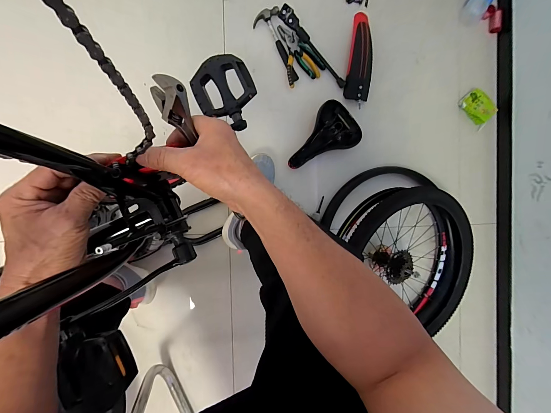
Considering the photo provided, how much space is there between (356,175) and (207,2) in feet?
2.29

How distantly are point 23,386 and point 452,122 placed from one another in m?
1.14

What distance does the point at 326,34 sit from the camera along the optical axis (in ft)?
2.79

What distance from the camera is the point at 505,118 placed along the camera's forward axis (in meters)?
0.86

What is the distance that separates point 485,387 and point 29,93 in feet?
5.50

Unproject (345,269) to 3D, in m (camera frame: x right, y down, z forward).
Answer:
(0.069, 0.063, 0.263)

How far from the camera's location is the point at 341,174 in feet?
2.87

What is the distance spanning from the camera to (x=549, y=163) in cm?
73.8

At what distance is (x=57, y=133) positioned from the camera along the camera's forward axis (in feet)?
2.60

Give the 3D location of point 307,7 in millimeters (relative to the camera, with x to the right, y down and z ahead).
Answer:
(101, -622, 831)

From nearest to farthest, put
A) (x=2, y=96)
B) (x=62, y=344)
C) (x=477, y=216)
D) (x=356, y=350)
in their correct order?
(x=356, y=350) < (x=62, y=344) < (x=2, y=96) < (x=477, y=216)

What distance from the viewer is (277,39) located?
812 millimetres

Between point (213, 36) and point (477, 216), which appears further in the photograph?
point (477, 216)

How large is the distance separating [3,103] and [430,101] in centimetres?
132.2

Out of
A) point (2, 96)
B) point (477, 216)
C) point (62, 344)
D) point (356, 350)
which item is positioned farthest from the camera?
point (477, 216)

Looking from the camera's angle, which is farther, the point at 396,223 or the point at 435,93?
the point at 435,93

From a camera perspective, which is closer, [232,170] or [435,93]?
[232,170]

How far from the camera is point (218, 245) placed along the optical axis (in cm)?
82.8

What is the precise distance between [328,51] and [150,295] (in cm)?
91.1

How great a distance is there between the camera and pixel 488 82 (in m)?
0.88

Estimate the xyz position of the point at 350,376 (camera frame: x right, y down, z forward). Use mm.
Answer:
(73, 166, 260)

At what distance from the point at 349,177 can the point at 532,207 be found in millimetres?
587

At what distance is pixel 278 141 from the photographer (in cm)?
85.0
